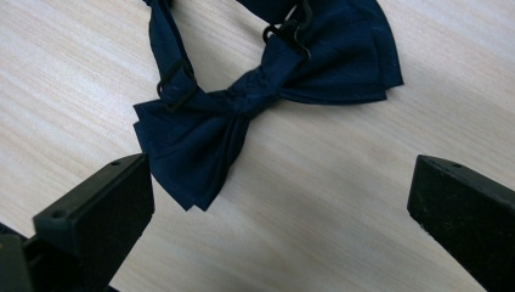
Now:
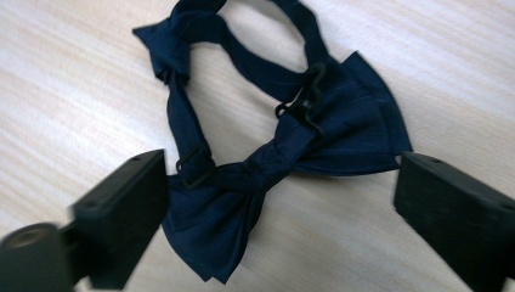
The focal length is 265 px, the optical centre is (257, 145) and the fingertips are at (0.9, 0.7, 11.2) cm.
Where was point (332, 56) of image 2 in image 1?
out of view
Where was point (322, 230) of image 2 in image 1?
[305, 165]
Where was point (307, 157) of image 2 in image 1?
[294, 85]
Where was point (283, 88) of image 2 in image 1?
[272, 6]
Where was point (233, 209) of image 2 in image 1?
[215, 136]
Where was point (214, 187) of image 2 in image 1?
[196, 112]
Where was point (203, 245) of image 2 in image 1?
[183, 171]
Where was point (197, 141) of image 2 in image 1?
[179, 58]
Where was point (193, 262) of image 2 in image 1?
[174, 189]
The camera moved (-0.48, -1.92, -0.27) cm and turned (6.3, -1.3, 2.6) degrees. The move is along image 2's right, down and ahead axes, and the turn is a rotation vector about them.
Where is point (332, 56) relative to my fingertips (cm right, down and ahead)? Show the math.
Match in image 1: out of view, so can't triangulate
Estimated depth ≈ 12.0 cm
Right of the camera = (x − centre x) × depth / focal length = (332 − 257) × 12.0 / 265 = 3.4 cm
Down from the camera = (y − centre y) × depth / focal length = (56 − 145) × 12.0 / 265 = -4.0 cm
Offset = (right, down, depth) − fingertips = (3.4, -4.0, 12.0) − (0.9, 0.7, 11.2) = (2.5, -4.7, 0.8) cm
Between the fingers? no
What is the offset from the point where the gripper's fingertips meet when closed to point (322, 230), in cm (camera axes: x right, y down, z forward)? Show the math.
Match in image 1: (305, 165)
Lens distortion: small
Corrected for the turn = (305, 165) rotated by (-6.3, 1.3, -2.6) degrees = (314, 192)
Disparity in y = 192 − 230 = -38 px
Pixels from centre = 192 − 145 = 47 px
Depth = (focal length × move down − pixels from centre × move ahead) / disparity = (265 × (-1.92) − 47 × (-0.27)) / (-38) = (-508.8 − (-12.69)) / (-38) = -496.11 / (-38) = 13.1 cm
Right of the camera = (x − centre x) × depth / focal length = (322 − 257) × 13.1 / 265 = 3.2 cm
Down from the camera = (y − centre y) × depth / focal length = (230 − 145) × 13.1 / 265 = 4.2 cm
Offset = (right, down, depth) − fingertips = (3.2, 4.2, 13.1) − (0.9, 0.7, 11.2) = (2.3, 3.5, 1.9) cm
Between the fingers? no
